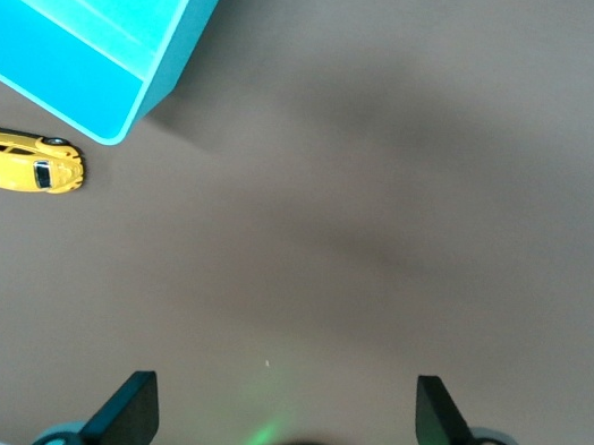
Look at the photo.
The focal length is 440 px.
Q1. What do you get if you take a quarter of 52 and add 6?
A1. It comes to 19.

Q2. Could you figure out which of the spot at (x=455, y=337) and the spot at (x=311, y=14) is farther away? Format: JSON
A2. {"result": "spot at (x=455, y=337)"}

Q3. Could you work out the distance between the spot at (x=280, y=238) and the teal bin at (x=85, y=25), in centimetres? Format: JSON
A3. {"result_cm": 23.2}

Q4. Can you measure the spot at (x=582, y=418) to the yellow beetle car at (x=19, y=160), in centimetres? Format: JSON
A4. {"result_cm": 62.5}

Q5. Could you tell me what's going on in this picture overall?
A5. A plain grey-brown surface is seen from above, with a bright blue plastic bin at the top left and a yellow toy car partly cut off at the left edge. Two dark gripper fingers reach in from the bottom, and there are soft shadows and a faint green glow on the surface.

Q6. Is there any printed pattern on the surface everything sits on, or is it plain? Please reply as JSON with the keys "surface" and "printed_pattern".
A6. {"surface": "plain", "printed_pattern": false}

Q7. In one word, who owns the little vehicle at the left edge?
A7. Unknown

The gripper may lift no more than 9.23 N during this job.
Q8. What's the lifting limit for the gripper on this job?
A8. The gripper's lifting limit is 9.23 N.

